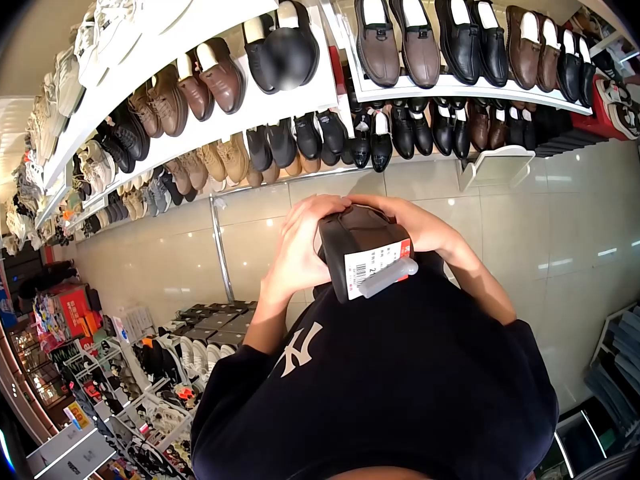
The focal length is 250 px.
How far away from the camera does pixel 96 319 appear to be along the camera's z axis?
2.852 metres

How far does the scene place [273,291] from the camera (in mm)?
335

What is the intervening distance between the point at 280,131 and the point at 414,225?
80.7cm

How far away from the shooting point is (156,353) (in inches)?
45.60

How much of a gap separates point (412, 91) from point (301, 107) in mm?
507

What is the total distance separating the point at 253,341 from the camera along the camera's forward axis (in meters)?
0.366

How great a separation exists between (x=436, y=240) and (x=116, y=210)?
2.342m

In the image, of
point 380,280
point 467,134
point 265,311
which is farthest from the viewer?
point 467,134

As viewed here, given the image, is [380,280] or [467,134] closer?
[380,280]

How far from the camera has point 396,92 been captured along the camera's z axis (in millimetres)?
541

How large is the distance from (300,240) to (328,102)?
1.534ft

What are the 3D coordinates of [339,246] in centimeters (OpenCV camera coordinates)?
(1.7, 0.6, 21.6)

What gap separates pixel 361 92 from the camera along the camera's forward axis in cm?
55.0

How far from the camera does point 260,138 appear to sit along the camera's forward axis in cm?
95.6

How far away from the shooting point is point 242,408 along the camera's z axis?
0.221 metres

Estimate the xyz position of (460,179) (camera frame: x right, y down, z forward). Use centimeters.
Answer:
(84.7, -37.1, 127.9)

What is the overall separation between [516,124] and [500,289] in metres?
1.084

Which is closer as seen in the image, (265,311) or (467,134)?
(265,311)

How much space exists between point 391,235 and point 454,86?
1.864 feet

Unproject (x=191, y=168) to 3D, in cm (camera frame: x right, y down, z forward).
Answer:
(-63.5, -36.0, 106.7)

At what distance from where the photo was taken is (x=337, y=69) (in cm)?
80.8

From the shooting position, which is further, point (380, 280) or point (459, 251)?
point (459, 251)

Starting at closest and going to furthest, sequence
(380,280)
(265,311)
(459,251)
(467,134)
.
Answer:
(380,280), (459,251), (265,311), (467,134)
